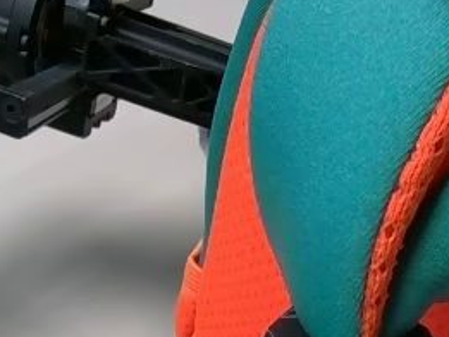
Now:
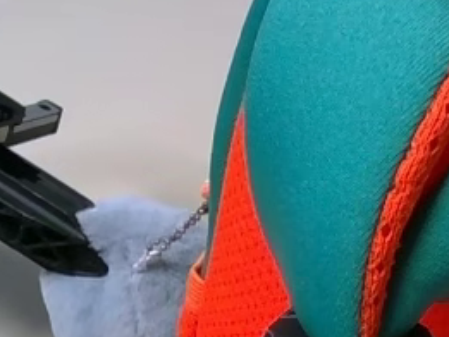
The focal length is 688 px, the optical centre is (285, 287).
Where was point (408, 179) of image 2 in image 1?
[413, 180]
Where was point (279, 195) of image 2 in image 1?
[275, 193]
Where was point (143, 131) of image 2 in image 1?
[132, 127]
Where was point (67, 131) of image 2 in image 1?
hidden
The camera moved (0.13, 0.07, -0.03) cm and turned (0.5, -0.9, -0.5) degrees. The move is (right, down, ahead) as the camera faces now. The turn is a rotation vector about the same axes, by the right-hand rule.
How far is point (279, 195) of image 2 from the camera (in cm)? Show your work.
Match in image 1: (275, 193)
Lens distortion: small
Corrected for the turn = (275, 193) rotated by (-0.5, 0.9, 0.5) degrees = (287, 199)
Disparity in x = 287 - 279 = 8 px, too small to triangulate
Depth ≈ 11.4 cm
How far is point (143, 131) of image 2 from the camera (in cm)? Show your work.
Match in image 1: (132, 127)
Lens distortion: small
Corrected for the turn = (132, 127) rotated by (-0.5, 0.9, 0.5) degrees = (145, 133)
Disparity in x = 145 - 143 = 2 px, too small to triangulate
Depth ≈ 50.1 cm
